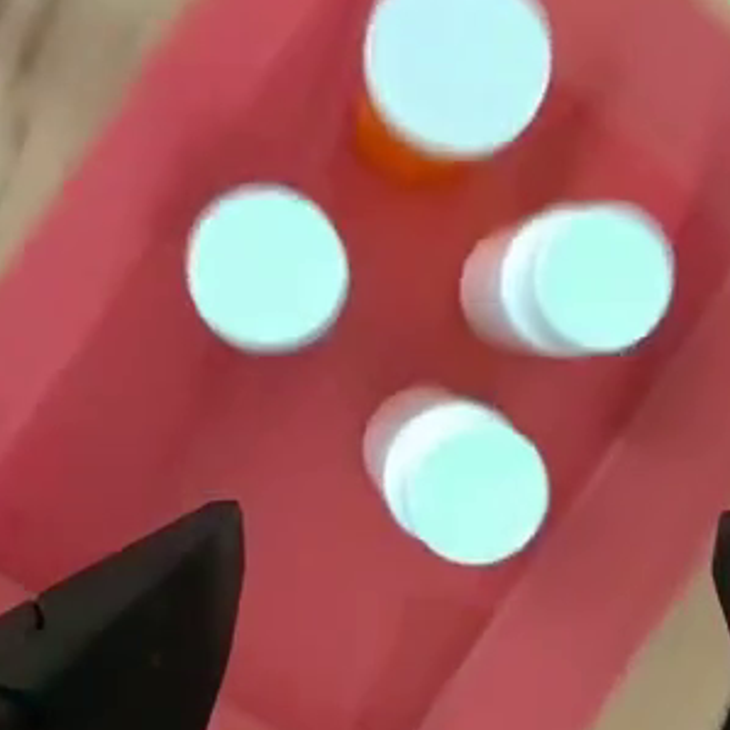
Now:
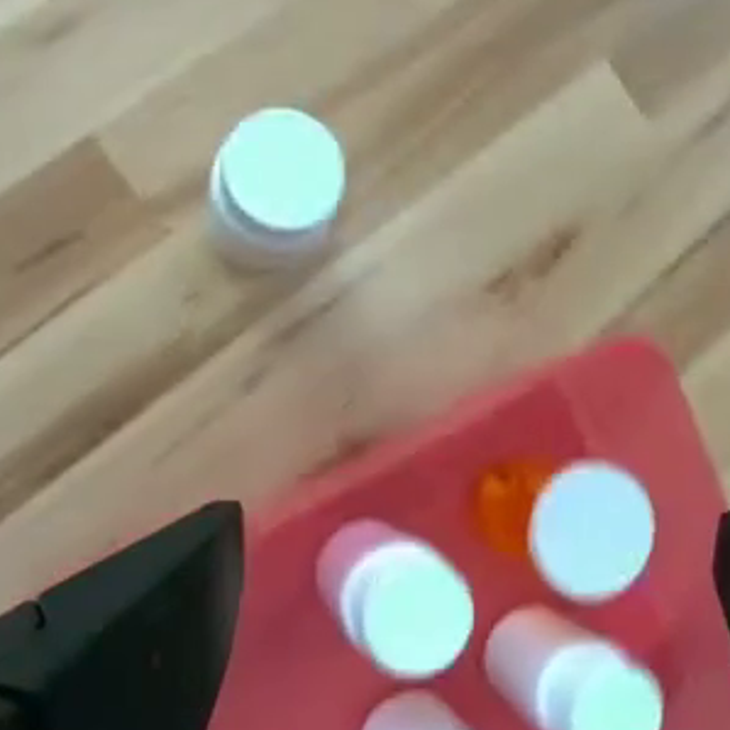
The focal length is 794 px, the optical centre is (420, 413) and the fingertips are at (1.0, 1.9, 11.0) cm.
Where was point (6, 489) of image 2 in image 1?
out of view
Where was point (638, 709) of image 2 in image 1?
[625, 255]
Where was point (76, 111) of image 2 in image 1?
out of view
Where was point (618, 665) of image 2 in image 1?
[577, 213]
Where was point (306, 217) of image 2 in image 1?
out of view
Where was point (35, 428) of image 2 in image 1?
out of view
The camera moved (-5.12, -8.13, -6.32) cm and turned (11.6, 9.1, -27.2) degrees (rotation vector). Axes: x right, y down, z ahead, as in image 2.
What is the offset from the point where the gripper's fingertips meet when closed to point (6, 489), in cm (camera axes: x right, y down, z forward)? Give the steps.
Same point in image 1: out of view, so can't triangulate
Depth ≈ 27.4 cm
Right of the camera = (x - centre x) × depth / focal length = (6 - 420) × 27.4 / 794 = -14.3 cm
Down from the camera = (y - centre y) × depth / focal length = (489 - 413) × 27.4 / 794 = 2.6 cm
From the fingertips = (right, down, depth) - fingertips = (-14.3, 2.6, 27.4) - (1.0, 1.9, 11.0) = (-15.3, 0.7, 16.4) cm
Between the fingers? no
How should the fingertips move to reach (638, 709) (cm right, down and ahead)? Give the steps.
Same point in image 1: (625, 255)
Lens distortion: small
With the camera's turn undone = (625, 255) rotated by (-11.6, -9.1, 27.2) degrees = (508, 492)
Disparity in y = 492 - 709 = -217 px
Pixels from centre = 492 - 413 = 79 px
Depth = (focal length × move down - pixels from centre × move ahead) / disparity = (794 × (-8.13) - 79 × (-6.32)) / (-217) = (-6455.22 - (-499.28)) / (-217) = -5955.94 / (-217) = 27.4 cm
Right of the camera = (x - centre x) × depth / focal length = (638 - 420) × 27.4 / 794 = 7.5 cm
Down from the camera = (y - centre y) × depth / focal length = (709 - 413) × 27.4 / 794 = 10.2 cm
From the fingertips = (right, down, depth) - fingertips = (7.5, 10.2, 27.4) - (1.0, 1.9, 11.0) = (6.5, 8.3, 16.4) cm
Between the fingers? no
